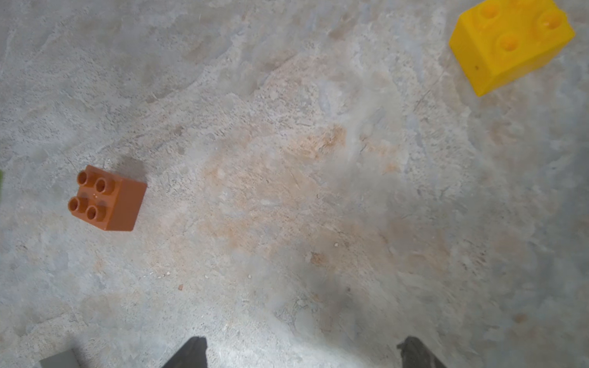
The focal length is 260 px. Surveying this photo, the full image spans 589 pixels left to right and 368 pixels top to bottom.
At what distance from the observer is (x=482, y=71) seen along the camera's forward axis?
4.70 inches

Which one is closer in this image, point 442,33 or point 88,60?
point 442,33

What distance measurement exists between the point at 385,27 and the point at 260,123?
0.088 metres

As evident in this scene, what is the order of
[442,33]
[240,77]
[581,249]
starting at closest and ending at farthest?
[581,249], [442,33], [240,77]

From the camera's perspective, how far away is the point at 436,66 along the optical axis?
139 millimetres

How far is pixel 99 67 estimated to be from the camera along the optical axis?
21.5 centimetres

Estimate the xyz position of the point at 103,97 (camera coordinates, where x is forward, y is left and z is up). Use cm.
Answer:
(20.9, 14.7, 6.1)

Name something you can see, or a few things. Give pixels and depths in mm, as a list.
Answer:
- yellow square plastic brick (509, 33): 110 mm

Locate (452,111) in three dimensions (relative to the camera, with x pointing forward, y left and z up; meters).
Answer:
(0.133, -0.081, 0.034)

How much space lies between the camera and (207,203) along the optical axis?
6.55 inches

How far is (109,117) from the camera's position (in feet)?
0.667

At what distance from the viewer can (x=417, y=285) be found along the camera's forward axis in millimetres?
124

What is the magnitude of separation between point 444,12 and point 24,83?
0.330 m

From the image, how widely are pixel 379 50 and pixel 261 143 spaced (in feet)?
0.273

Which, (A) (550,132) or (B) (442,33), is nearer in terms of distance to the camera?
(A) (550,132)

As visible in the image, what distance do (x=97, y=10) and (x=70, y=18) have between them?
3.0 centimetres

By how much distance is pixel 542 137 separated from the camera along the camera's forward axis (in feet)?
0.393

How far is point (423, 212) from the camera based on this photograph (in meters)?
0.129
